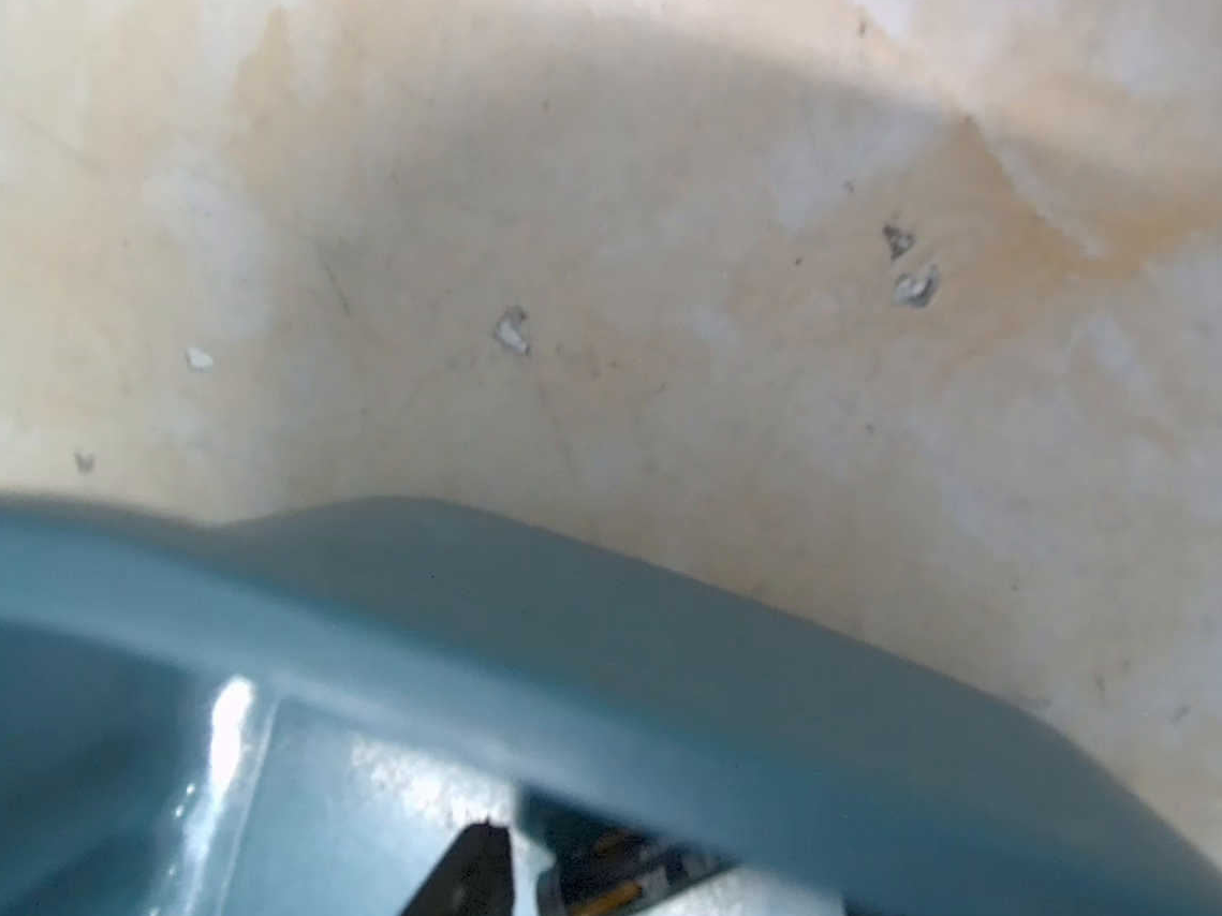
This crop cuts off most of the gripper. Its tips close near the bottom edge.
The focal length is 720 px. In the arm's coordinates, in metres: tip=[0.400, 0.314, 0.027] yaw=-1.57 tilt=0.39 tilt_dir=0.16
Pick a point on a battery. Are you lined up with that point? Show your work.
Battery: pixel (628, 872)
Where the gripper would land: (683, 845)
Offset right in the picture ≈ -0.007 m
Offset up in the picture ≈ -0.004 m
Picture right, in the arm's axes = (cos(yaw), sin(yaw)) = (cos(-1.57), sin(-1.57)) = (0.001, -1.000)
Picture up, in the arm's axes = (-sin(yaw), cos(yaw)) = (1.000, 0.001)
Move = offset right × picture right + offset up × picture up = -0.007 × (0.001, -1.000) + (-0.004) × (1.000, 0.001) = (-0.004, 0.007) m
New position = tip + move = (0.400, 0.314) + (-0.004, 0.007) = (0.396, 0.321) m
Length of the move = √((-0.004)² + 0.007²) = 0.008 m
Lined up (within 0.02 m)? 0.008 < 0.02, so yes
